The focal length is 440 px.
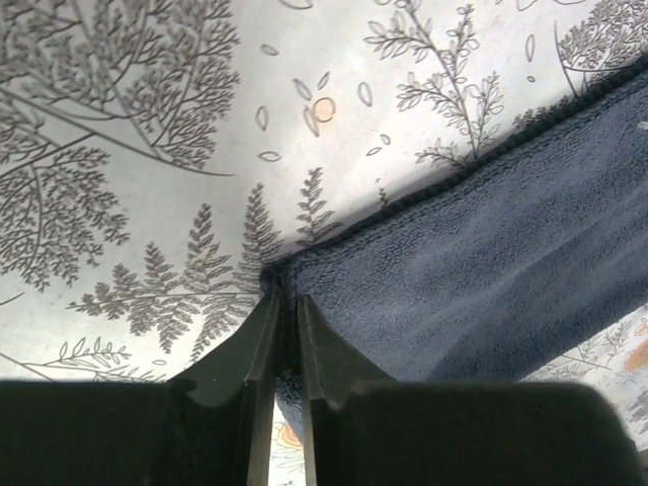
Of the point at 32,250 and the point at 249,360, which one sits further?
the point at 32,250

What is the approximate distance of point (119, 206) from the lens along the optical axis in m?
0.121

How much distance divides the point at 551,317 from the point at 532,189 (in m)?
0.089

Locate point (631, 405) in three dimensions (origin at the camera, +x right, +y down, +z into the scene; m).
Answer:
(0.286, 0.152, 0.420)

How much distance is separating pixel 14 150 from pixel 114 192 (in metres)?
0.026

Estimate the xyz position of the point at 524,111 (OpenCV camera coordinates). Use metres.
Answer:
(0.074, -0.049, 0.166)

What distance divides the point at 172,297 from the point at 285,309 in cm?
3.9

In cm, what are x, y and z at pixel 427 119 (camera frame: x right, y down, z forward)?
(3.5, -4.2, 15.0)

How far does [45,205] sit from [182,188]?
0.121ft

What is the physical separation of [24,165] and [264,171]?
6.5 centimetres

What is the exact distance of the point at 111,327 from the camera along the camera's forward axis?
5.57 inches

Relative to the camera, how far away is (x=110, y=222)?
122 mm

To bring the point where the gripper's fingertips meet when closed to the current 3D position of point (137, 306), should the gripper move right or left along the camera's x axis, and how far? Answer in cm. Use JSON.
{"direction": "left", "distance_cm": 5.0}

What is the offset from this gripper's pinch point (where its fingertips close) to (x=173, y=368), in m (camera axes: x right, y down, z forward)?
(-0.045, 0.027, 0.014)

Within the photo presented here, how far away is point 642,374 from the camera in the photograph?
385 millimetres

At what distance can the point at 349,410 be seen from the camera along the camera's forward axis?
0.040 metres

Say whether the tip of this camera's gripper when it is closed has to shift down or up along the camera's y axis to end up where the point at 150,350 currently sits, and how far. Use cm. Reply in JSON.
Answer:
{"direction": "down", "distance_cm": 1.8}

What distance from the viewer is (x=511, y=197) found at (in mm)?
174

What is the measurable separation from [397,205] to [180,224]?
0.254 ft

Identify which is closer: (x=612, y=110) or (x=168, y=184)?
(x=168, y=184)

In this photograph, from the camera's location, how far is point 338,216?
15.6 cm

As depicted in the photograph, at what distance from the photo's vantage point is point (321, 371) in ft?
0.270

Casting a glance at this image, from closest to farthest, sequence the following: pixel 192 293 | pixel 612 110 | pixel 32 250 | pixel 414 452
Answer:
1. pixel 414 452
2. pixel 32 250
3. pixel 192 293
4. pixel 612 110

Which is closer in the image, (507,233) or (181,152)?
(181,152)

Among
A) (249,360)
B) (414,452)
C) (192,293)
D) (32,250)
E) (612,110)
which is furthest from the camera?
(612,110)

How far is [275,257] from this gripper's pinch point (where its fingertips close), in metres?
0.018

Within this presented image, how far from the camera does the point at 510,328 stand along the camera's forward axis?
224 millimetres
